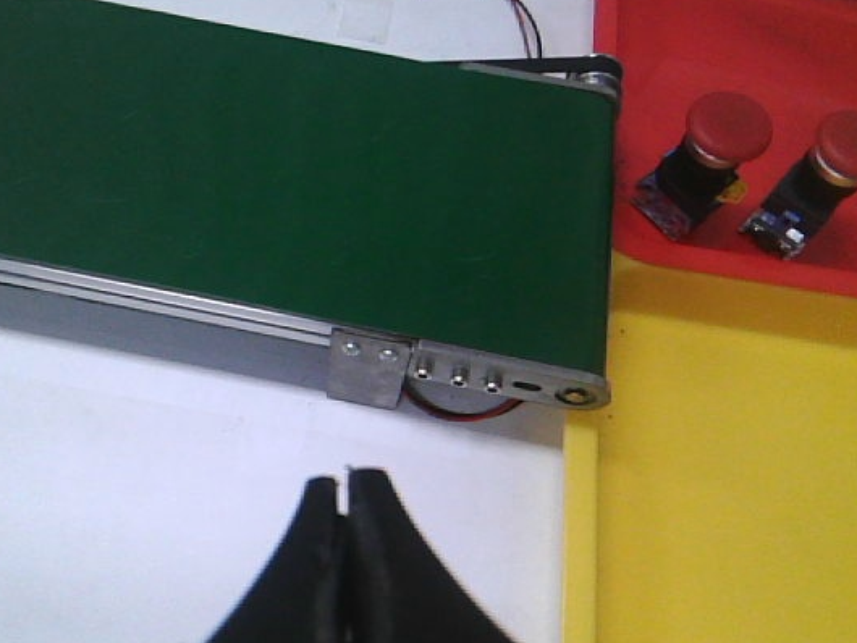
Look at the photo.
For someone standing across from the camera and looking straight back at it, is the long green conveyor belt at (83, 147) to the left or right of the red-capped push button at (726, 123)?

Right

To drag the red-capped push button at (726, 123) away from the long green conveyor belt at (83, 147), should I pull it leftward in the picture?

No

